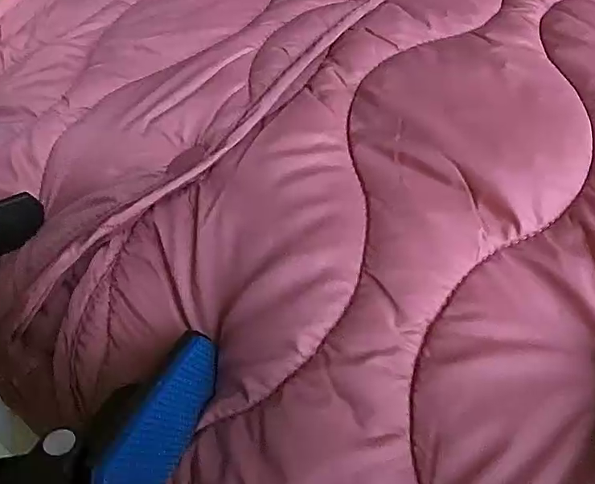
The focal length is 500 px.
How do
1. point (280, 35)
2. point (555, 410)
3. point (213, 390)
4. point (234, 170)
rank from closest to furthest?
point (555, 410), point (213, 390), point (234, 170), point (280, 35)

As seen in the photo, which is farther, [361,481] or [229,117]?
[229,117]

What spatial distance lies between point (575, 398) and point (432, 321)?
0.039 m

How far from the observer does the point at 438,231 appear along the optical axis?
12.7 cm

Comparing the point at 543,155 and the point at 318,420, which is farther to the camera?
the point at 543,155

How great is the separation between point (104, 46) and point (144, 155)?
0.289 ft

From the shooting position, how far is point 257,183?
14.7 centimetres

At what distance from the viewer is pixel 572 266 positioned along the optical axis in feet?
0.376

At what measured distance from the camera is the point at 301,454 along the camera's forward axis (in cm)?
10.4

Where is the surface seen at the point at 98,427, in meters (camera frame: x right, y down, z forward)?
(-0.039, 0.034, 0.083)

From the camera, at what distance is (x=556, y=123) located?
0.141 metres

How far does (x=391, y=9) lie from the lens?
18.9 cm

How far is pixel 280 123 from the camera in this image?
159 mm

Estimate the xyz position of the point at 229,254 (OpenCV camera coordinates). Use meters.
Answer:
(-0.019, 0.004, 0.137)

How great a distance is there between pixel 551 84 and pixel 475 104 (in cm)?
3.2

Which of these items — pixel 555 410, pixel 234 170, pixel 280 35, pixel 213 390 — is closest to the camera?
pixel 555 410

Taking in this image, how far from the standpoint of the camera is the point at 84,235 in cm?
14.6

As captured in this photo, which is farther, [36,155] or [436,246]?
[36,155]

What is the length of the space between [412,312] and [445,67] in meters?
0.094

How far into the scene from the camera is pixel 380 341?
114 mm

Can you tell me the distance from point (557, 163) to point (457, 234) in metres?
0.042

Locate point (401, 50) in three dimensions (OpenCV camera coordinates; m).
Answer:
(0.037, -0.071, 0.172)

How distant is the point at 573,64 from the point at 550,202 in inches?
2.78
